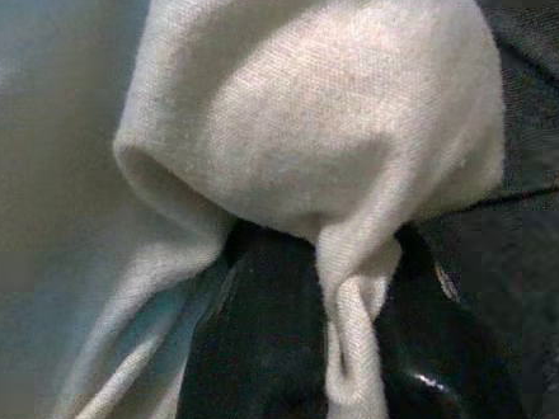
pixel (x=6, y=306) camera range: 7.2cm
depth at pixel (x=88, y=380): 7.8cm
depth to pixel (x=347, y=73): 5.8cm
